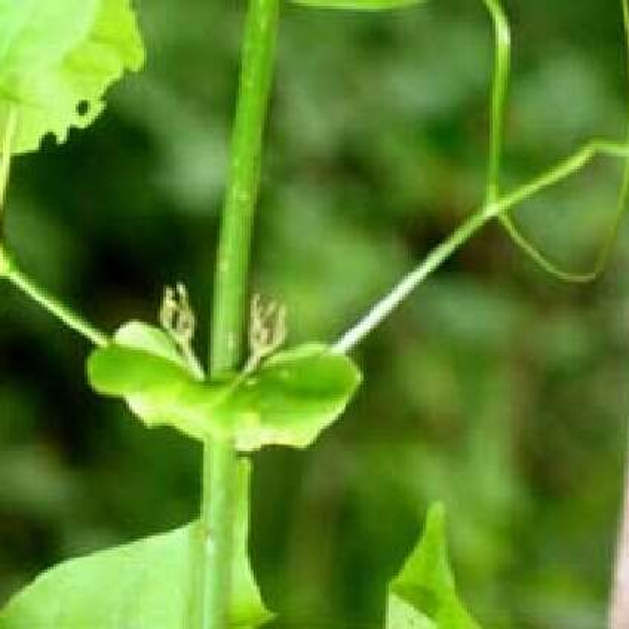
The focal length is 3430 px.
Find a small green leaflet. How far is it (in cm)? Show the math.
Pixel: (224, 402)
Endpoints: (88, 373), (343, 405)
Span in pixels = sqrt((343 - 88)^2 + (405 - 373)^2) = 257 px
True span ≈ 4.2 cm
Distance = focal length * true span / span in pixels = 3430 * 4.2 / 257 = 56.1 cm
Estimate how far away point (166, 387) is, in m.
0.56
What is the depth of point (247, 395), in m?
0.56
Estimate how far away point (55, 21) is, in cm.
55.7
